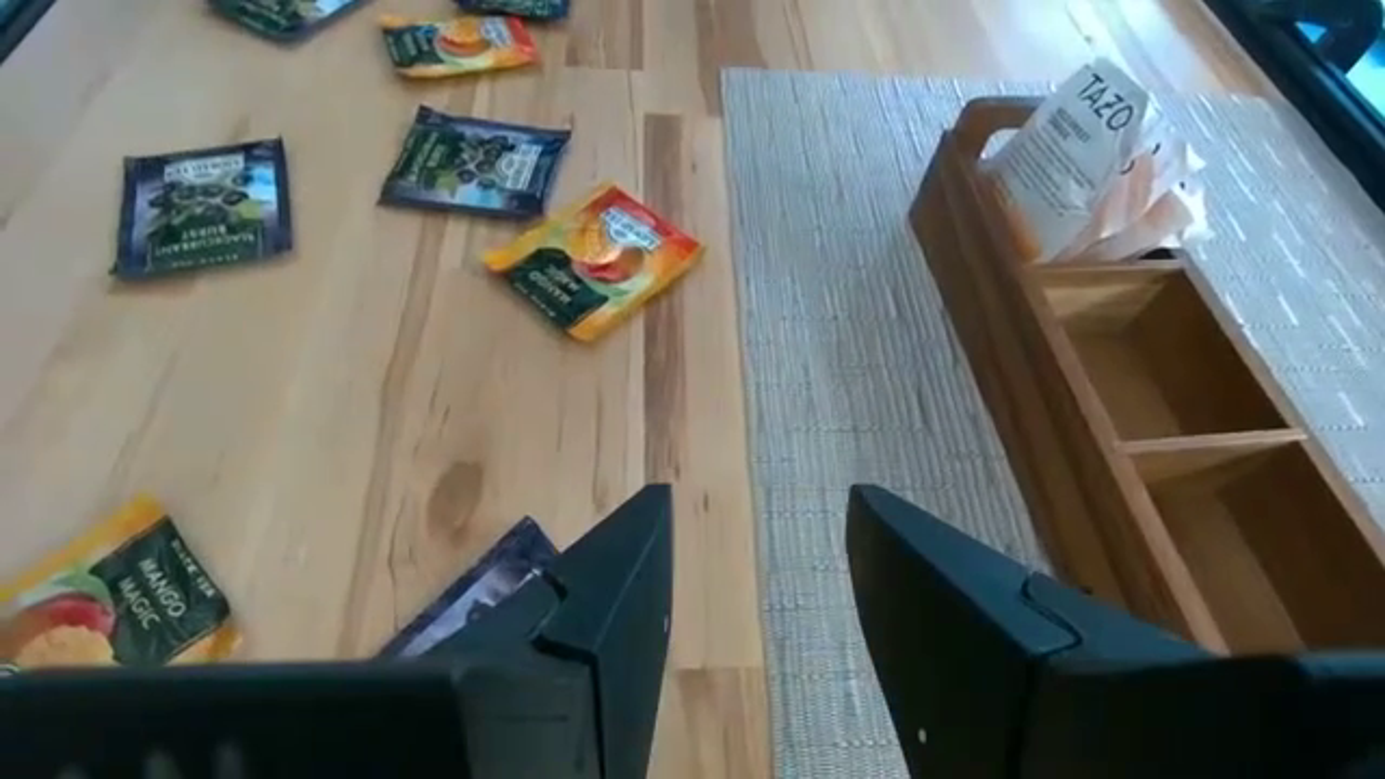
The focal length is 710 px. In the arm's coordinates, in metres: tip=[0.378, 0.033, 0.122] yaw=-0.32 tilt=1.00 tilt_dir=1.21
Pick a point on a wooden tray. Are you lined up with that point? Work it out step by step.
Wooden tray: pixel (1204, 522)
Spot straight below the gripper: (719, 708)
Gap right in the image ≈ 0.177 m
Gap up in the image ≈ 0.063 m
Image right, in the arm's axes = (cos(yaw), sin(yaw)) = (cos(-0.32), sin(-0.32)) = (0.949, -0.315)
Image up, in the arm's axes = (-sin(yaw), cos(yaw)) = (0.315, 0.949)
Move = gap right × image right + gap up × image up = 0.177 × (0.949, -0.315) + 0.063 × (0.315, 0.949) = (0.188, 0.004) m
Goal = tip + move = (0.378, 0.033) + (0.188, 0.004) = (0.566, 0.037) m
Length of the move = √(0.188² + 0.004²) = 0.188 m
Lined up (within 0.02 m)? 0.188 ≥ 0.02, so no
